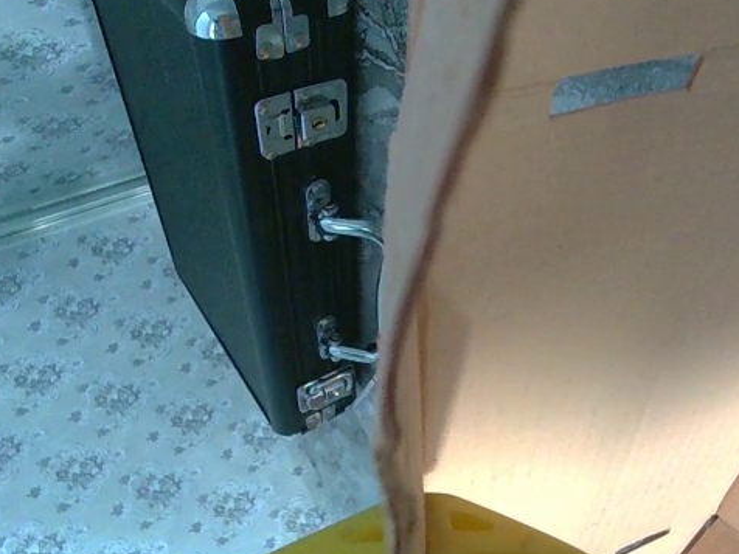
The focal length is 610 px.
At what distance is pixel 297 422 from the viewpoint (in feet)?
1.32

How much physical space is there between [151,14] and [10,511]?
605 mm

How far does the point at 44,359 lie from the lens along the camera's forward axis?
28.02 inches

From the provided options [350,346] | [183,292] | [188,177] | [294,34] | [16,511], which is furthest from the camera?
[183,292]

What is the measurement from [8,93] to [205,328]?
33.0 centimetres

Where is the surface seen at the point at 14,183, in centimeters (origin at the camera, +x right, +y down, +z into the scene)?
(-39.1, -10.2, 69.5)

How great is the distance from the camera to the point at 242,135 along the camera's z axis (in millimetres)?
249

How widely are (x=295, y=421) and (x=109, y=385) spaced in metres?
0.41

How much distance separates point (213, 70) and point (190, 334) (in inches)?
22.80

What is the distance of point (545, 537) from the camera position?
0.07m

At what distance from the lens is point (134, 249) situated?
78.2 centimetres

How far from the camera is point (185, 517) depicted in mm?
696

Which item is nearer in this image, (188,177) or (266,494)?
(188,177)

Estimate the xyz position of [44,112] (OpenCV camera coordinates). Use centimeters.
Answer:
(-31.5, -15.9, 61.2)

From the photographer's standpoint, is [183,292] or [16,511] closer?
[16,511]

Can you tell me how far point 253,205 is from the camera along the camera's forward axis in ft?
0.90

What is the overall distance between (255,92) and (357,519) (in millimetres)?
193

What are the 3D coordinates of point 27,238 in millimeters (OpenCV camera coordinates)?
(-407, -45, 748)

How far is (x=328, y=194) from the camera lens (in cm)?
28.8

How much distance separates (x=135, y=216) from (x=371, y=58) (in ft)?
2.04

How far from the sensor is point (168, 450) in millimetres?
715

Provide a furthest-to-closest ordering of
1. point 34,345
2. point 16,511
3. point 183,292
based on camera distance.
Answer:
1. point 183,292
2. point 34,345
3. point 16,511

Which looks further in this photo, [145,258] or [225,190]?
[145,258]
